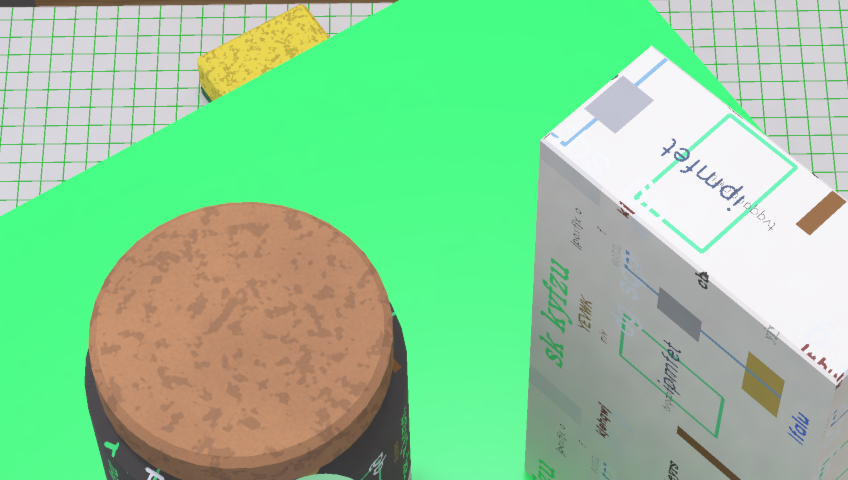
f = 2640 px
Input: What's the extra depth of the surface at (251, 1) beyond the jar seen at (247, 354)? (in inches) Number only.
Output: 44.2
Input: camera to the surface at (228, 122) distance pls
(in inches) Number only.
Output: 32.4
Input: the depth at the surface at (515, 321)? (in inches) Number only.
Output: 30.9
Input: Of the two, the surface at (398, 253) and the surface at (679, 195), which one is farther back?
Output: surface at (398, 253)
Input: Please identify which of the surface at (354, 69) and the surface at (721, 46) is nearest the camera.
Output: surface at (354, 69)
